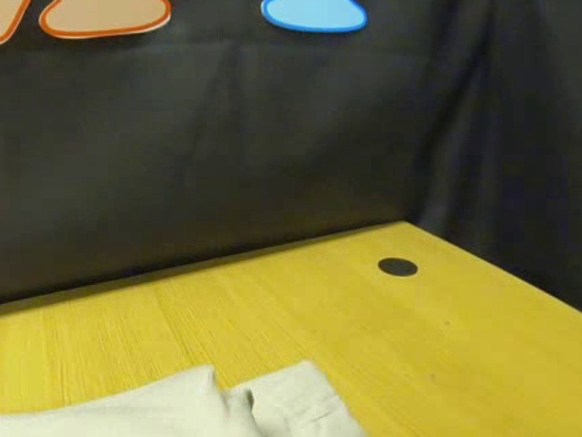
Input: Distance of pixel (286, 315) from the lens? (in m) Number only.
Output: 0.443
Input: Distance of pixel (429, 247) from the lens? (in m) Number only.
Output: 0.639
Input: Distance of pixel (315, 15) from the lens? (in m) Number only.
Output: 0.527
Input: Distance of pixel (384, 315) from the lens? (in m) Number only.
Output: 0.449
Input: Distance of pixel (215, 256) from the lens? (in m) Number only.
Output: 0.578
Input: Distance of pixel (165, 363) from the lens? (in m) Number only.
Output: 0.355
